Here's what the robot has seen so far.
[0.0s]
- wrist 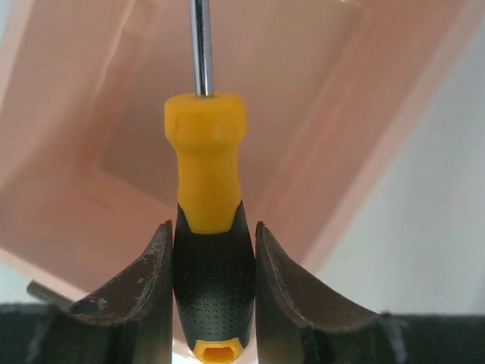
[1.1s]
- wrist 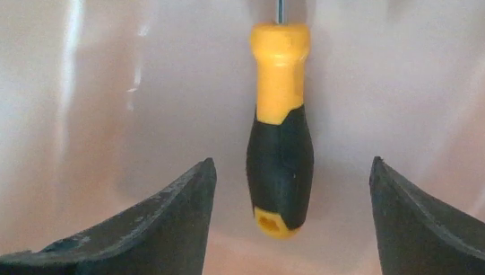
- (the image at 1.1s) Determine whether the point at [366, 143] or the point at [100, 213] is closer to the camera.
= point at [366, 143]
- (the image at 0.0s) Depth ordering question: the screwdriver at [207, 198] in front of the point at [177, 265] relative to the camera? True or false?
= false
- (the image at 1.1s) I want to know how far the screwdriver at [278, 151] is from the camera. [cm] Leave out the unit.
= 17.4
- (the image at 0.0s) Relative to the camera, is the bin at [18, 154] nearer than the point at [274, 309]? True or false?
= false
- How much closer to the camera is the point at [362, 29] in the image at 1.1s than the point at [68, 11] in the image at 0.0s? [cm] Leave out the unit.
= 7.4
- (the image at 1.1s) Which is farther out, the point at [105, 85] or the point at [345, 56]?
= point at [105, 85]
